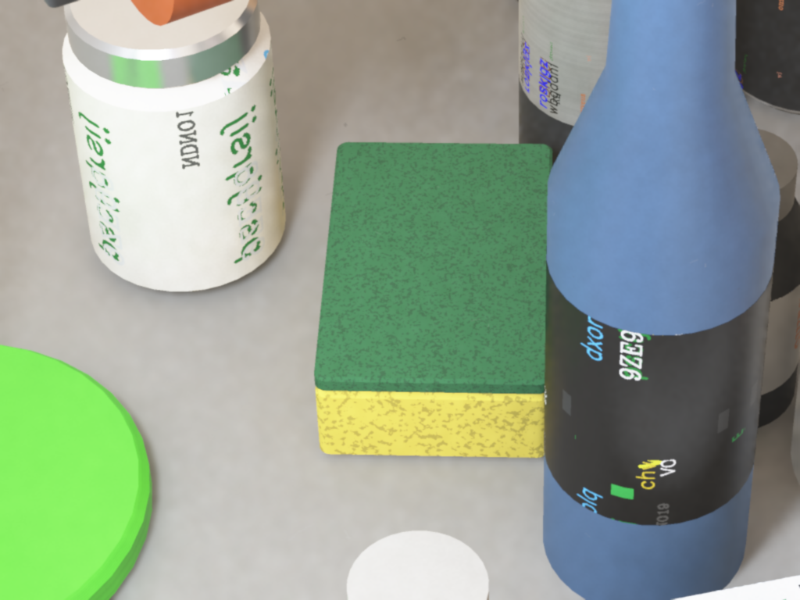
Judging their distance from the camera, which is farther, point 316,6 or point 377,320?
point 316,6

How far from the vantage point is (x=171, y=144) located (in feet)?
2.60

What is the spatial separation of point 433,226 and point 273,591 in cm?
13.1

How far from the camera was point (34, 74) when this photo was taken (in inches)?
36.50

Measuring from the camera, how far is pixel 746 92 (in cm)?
90.1

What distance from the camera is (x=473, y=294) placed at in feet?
2.59

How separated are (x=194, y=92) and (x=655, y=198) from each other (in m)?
0.20

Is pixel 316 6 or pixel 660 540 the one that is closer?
pixel 660 540

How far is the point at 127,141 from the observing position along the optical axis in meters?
0.79

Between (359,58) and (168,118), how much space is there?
156mm

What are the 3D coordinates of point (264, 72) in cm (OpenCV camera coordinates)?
(-4.2, -7.1, 80.1)

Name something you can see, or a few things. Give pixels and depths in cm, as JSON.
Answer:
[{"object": "sponge", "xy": [434, 301], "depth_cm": 78.8}]

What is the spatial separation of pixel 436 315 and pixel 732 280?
14.8 cm

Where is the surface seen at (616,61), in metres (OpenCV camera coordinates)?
(0.053, -0.058, 0.629)

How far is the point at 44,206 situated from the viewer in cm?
87.7

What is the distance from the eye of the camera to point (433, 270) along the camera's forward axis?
798 mm

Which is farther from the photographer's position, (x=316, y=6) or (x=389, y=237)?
(x=316, y=6)

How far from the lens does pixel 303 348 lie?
82.5 cm
